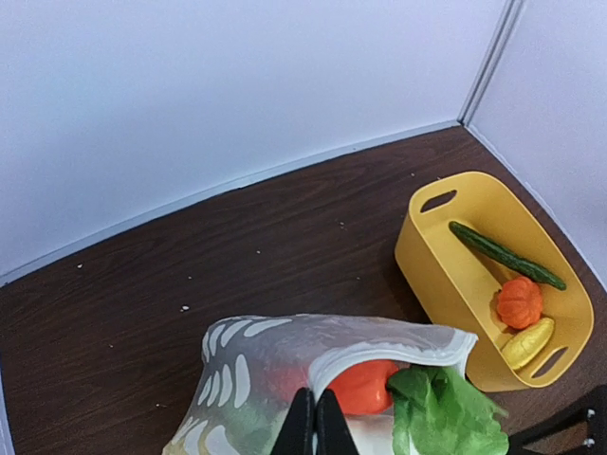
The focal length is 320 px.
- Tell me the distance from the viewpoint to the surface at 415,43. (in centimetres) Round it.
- 50cm
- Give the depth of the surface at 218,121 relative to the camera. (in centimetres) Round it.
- 46cm
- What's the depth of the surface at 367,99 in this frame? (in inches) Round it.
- 23in
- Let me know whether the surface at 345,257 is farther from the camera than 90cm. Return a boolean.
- False
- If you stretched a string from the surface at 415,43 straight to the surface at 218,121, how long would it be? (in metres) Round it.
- 0.39m
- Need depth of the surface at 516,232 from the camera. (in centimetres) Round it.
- 45cm
